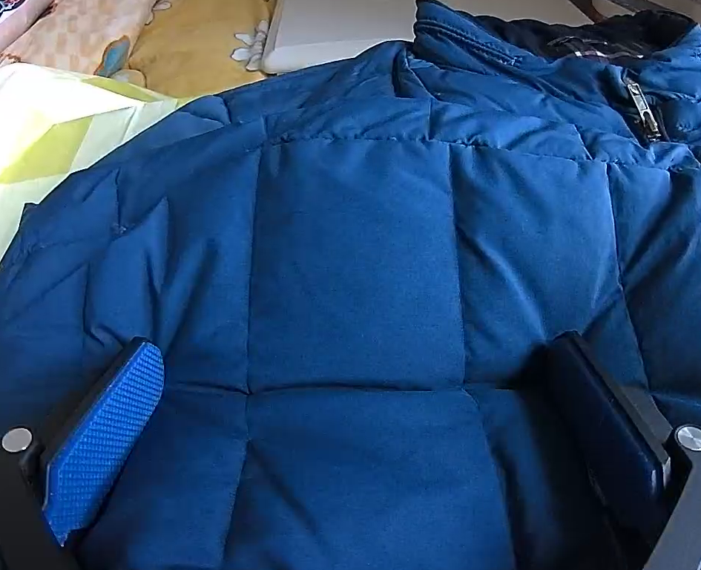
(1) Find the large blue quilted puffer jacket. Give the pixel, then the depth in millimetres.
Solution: (391, 246), 123 millimetres
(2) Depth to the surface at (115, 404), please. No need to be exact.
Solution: 87 millimetres
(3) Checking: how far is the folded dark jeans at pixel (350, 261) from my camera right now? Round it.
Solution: no folded dark jeans visible
